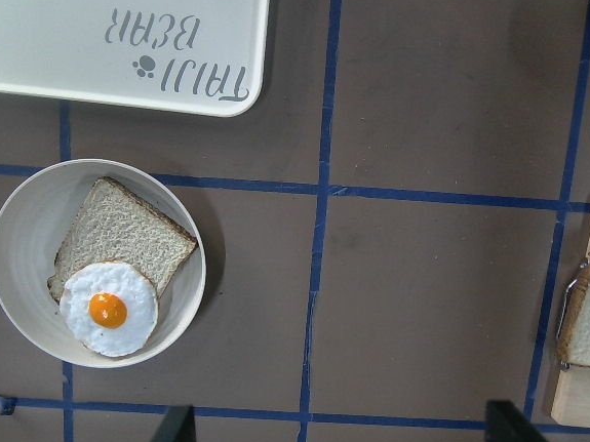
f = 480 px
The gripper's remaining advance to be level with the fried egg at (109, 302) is 28 centimeters.
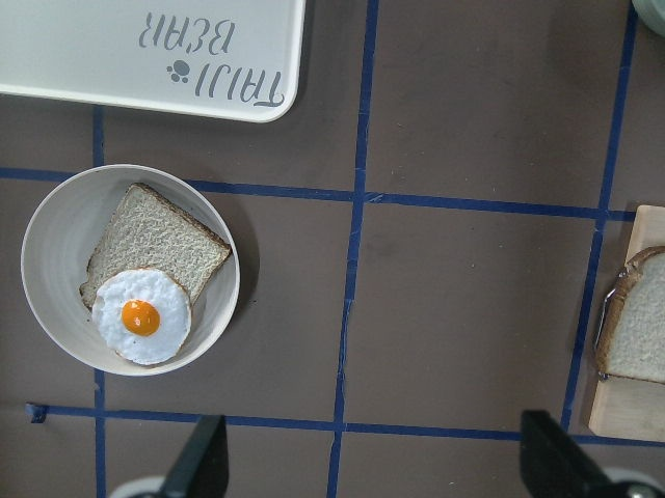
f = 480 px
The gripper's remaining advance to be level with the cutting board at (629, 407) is 31 centimeters.
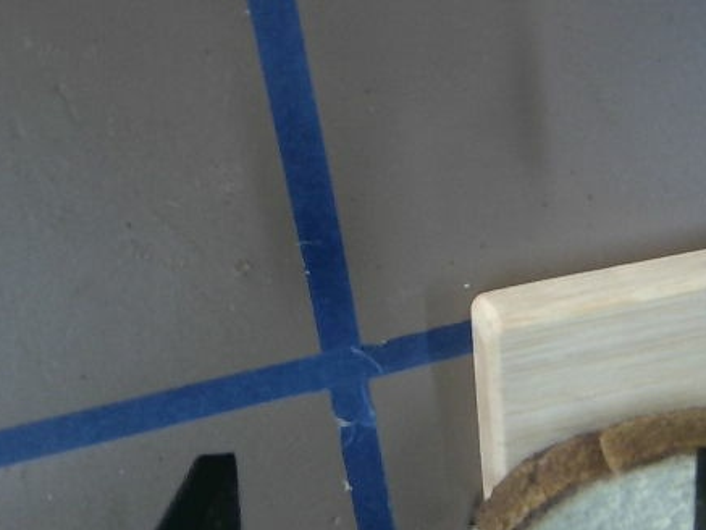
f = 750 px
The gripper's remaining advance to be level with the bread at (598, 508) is 2 centimeters.
